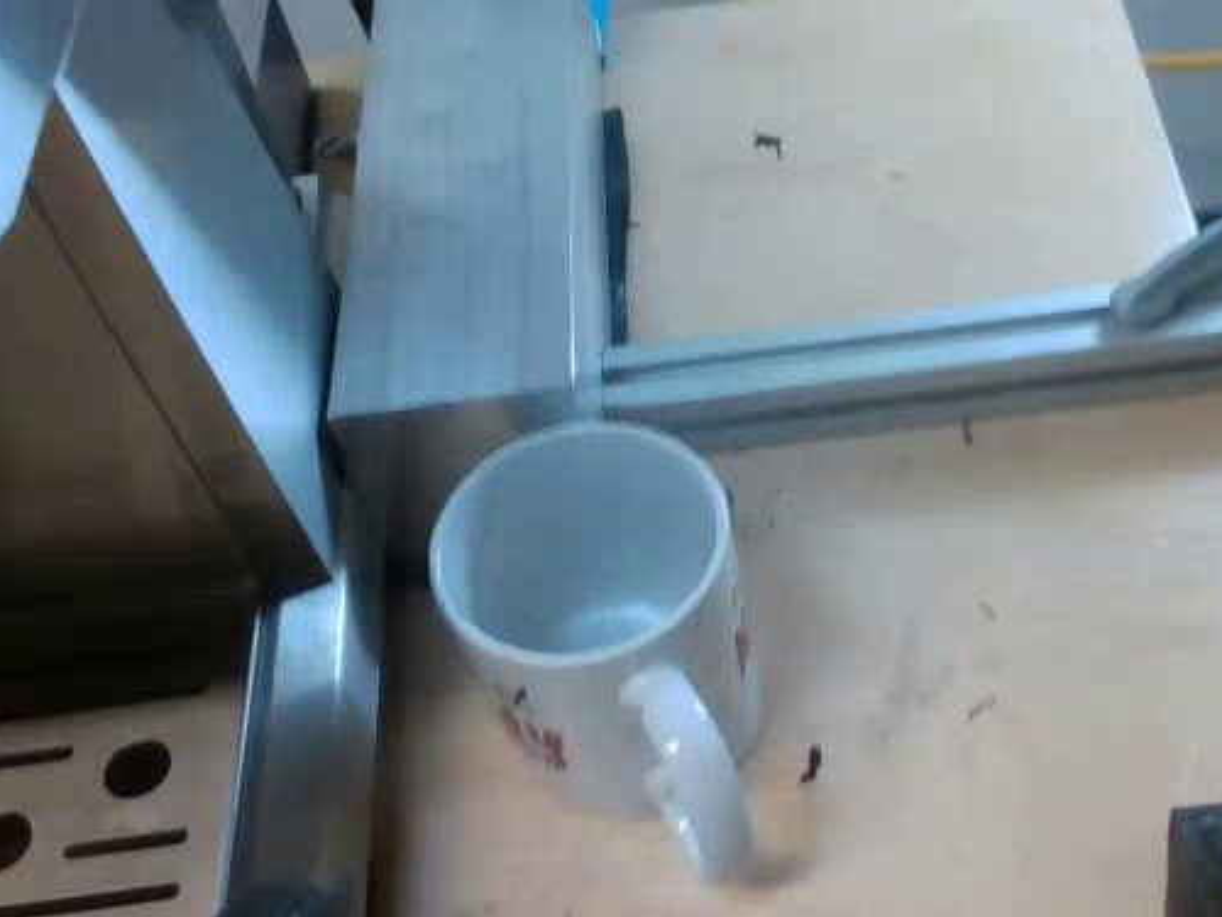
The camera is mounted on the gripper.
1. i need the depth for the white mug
Approximately 46.0 cm
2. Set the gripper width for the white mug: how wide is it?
Approximately 7.5 cm
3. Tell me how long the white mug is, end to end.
Approximately 11.6 cm
